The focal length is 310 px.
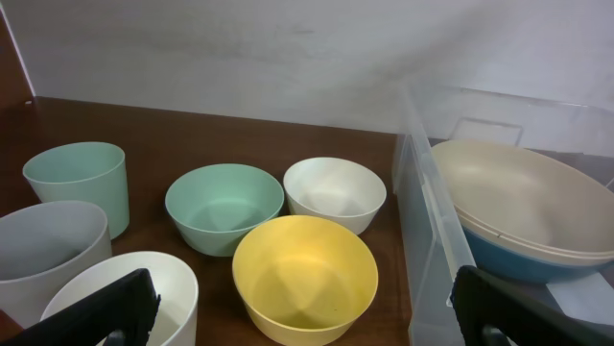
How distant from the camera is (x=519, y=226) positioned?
0.365 meters

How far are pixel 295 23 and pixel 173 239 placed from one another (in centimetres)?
40.1

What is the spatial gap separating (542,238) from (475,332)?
1.143 feet

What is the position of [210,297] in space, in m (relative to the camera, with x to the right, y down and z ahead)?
(-0.087, 0.109, 0.275)

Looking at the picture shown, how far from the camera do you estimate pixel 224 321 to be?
25.7 cm

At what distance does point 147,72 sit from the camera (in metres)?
0.581

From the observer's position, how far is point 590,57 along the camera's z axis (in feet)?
1.767

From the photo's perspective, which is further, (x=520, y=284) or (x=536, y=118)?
(x=536, y=118)

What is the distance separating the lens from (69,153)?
303mm

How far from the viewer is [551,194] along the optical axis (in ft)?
1.310

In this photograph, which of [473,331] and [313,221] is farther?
[313,221]

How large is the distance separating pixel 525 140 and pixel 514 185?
0.278 feet

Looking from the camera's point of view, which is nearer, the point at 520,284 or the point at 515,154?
the point at 520,284

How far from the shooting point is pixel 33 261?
0.232 meters

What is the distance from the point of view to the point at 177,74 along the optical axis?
0.581 meters

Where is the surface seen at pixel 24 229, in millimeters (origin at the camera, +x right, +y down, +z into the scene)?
(-205, 40, 222)

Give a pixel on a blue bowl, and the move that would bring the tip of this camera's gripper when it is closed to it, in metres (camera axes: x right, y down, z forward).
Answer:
(518, 264), offset (0.191, 0.048, 0.184)

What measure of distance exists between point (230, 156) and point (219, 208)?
13.5cm
